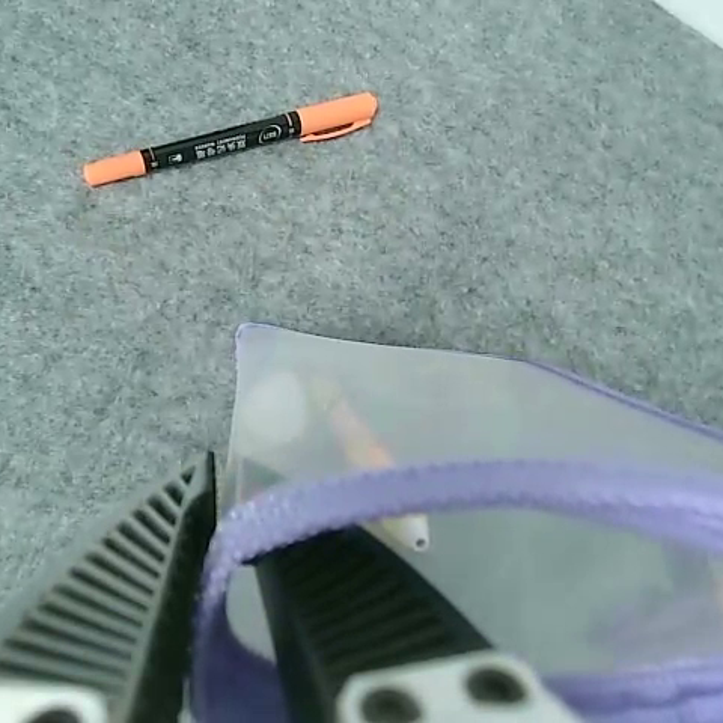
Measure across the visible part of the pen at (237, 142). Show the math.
True span ≈ 14.1 cm
Edges: (86, 180), (377, 107)
Span in pixels = sqrt((377 - 86)^2 + (180 - 107)^2) = 300 px
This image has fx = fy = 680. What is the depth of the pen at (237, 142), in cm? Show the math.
Distance from the camera = focal length * true span / span in pixels = 680 * 14.1 / 300 = 32.0 cm
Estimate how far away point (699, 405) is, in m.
0.338
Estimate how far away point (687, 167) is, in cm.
36.8
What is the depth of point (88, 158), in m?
0.300
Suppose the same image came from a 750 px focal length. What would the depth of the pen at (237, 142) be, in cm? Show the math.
Distance from the camera = focal length * true span / span in pixels = 750 * 14.1 / 300 = 35.2 cm
